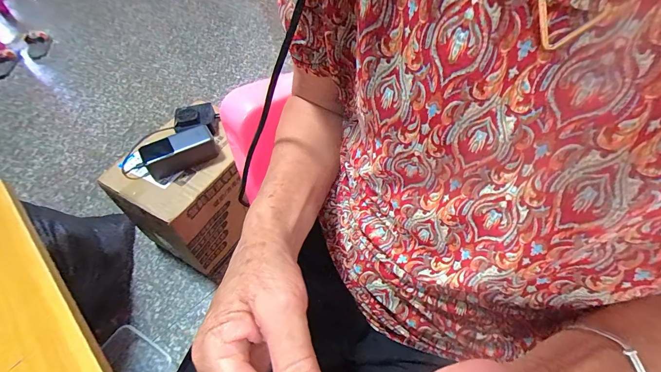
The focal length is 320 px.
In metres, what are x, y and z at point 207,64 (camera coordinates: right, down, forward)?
(-0.516, -0.508, 1.351)

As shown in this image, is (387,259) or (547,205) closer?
(547,205)

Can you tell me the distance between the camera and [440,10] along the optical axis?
0.155 m

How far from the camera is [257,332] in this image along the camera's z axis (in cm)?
17.5

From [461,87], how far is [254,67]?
1.288m

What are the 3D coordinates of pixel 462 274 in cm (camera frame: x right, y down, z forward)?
(9.3, 6.3, 22.9)

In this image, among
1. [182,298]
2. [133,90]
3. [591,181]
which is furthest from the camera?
[133,90]

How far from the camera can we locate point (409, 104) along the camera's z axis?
0.192 m

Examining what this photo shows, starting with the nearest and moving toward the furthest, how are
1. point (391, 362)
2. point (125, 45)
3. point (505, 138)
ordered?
point (505, 138) < point (391, 362) < point (125, 45)

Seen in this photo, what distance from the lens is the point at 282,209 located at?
242 millimetres

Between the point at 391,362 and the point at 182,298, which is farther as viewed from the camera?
the point at 182,298

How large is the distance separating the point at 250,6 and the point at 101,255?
1.428 m

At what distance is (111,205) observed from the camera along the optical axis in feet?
3.030

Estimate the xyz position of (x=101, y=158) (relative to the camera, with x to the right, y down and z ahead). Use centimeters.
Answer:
(-76.7, -9.2, 108.1)

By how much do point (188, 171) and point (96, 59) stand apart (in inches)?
50.83

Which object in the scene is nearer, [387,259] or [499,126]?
[499,126]

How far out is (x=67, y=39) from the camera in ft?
5.125

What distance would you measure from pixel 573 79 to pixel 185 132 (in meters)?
0.638

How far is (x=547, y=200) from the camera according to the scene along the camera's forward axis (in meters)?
0.173

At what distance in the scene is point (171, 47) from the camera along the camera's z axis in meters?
1.463

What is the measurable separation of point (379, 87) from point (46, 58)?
2.056 metres

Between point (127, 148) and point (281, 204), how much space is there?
109.0 cm

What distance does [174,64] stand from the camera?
1363mm
